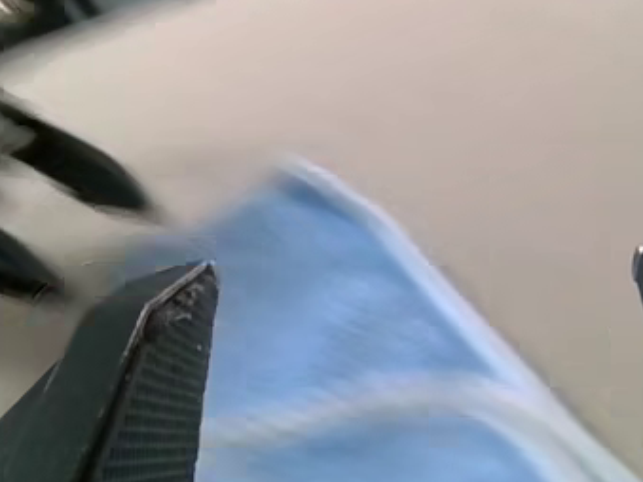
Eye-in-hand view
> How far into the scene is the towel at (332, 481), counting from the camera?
It's about 20.3 cm away.
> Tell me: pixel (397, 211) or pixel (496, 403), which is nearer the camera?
Pixel (496, 403) is nearer the lens.
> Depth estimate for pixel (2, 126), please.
I'd say 29.5 cm.
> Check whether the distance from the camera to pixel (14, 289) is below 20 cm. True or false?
False.
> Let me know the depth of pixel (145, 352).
Roughly 7.3 cm.
